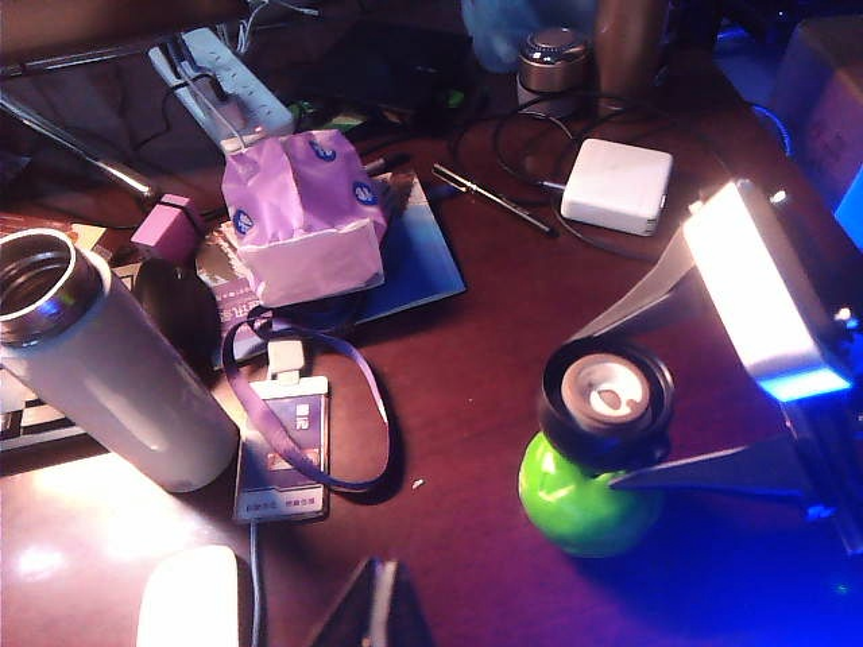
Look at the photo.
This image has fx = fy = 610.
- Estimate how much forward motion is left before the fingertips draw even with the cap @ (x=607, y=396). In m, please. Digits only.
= 0.180
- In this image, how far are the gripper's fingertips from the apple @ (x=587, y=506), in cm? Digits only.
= 25.4
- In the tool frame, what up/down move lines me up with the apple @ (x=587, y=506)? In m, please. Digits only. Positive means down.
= 0.163
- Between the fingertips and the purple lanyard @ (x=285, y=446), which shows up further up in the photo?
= The purple lanyard @ (x=285, y=446).
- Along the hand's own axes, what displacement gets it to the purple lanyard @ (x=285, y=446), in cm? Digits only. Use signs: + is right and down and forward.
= [-10.3, 20.0, 26.5]
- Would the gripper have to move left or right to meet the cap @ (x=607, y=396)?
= right
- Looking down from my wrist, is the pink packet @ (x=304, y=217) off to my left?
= Yes.
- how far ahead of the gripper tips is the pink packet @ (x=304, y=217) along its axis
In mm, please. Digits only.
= 351
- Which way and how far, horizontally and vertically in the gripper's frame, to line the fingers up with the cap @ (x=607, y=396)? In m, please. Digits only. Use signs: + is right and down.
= [0.088, 0.096]
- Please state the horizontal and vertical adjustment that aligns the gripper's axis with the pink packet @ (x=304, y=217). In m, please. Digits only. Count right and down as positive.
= [-0.093, 0.064]
